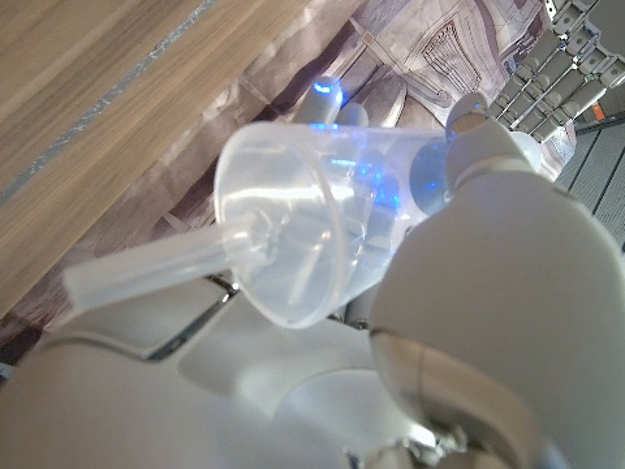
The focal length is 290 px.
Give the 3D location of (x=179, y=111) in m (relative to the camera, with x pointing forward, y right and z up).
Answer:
(0.498, -0.208, 0.180)

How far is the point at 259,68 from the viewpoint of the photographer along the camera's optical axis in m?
0.620

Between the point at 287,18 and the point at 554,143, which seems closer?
the point at 287,18

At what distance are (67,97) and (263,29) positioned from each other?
36.6 centimetres

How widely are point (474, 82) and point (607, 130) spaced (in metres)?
1.705

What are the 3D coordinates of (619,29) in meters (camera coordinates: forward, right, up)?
(0.221, 0.257, 0.159)

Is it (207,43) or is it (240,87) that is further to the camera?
(240,87)

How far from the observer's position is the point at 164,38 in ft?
1.080

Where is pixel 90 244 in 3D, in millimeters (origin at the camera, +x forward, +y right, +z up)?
(549, -376, -17)

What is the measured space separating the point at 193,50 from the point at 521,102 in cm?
38.8

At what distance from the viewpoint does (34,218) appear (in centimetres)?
37.9

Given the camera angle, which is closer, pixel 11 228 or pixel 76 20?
pixel 76 20

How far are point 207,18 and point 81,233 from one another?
15.11 inches

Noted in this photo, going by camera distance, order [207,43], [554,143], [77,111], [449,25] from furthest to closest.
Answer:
[554,143]
[449,25]
[207,43]
[77,111]

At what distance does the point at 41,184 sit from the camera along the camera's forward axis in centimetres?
33.9

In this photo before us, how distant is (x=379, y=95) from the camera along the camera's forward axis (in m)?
0.673

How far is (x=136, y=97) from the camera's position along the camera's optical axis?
366 mm

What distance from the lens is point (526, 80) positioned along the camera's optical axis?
274mm

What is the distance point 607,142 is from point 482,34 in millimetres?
1595

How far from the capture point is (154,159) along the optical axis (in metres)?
0.561

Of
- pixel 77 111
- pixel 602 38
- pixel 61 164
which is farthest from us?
pixel 61 164

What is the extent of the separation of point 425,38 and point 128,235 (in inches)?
31.00

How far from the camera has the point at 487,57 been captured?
2.586 feet
